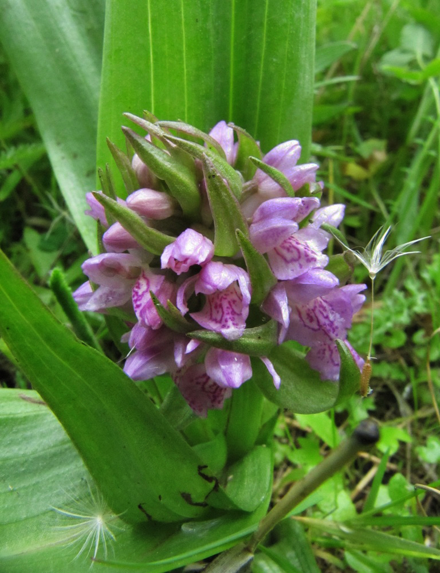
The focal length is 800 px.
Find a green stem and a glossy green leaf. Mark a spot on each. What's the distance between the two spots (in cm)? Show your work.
Green stem: pixel (315, 479), depth ≈ 9.7 cm
Glossy green leaf: pixel (246, 342), depth ≈ 8.9 cm
Offset in the image plane ≈ 1.9 cm
Depth offset = 9.7 - 8.9 = 0.8 cm
Straight-line distance = √(offset in the image plane² + depth offset²) = √(1.9² + 0.8²) = 2.1 cm
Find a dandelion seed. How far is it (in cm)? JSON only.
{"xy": [373, 268], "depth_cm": 9.7}
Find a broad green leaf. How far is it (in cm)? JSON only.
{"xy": [305, 381], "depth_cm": 10.1}
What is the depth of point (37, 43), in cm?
12.5
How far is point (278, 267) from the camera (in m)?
0.094
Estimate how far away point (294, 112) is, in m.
0.116
